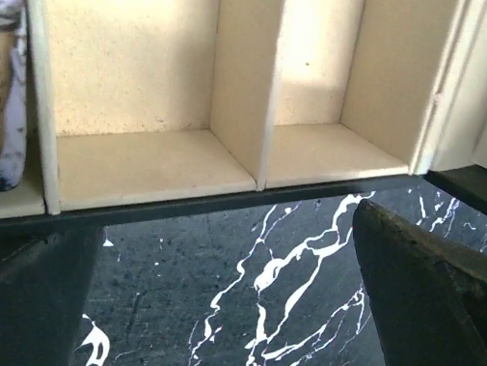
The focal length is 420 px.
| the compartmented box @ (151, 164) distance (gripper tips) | 0.035 m |
